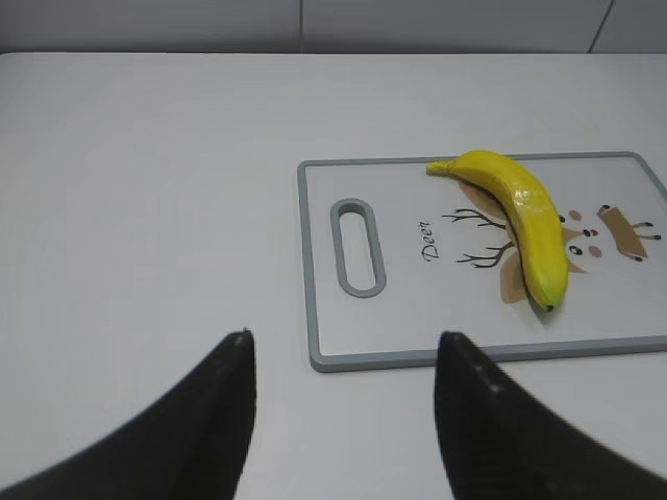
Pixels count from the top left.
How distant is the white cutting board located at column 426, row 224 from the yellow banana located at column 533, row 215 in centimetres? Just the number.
9.1

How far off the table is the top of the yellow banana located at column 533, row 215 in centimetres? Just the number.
4.1

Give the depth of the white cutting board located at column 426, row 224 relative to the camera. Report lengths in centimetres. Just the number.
47.0

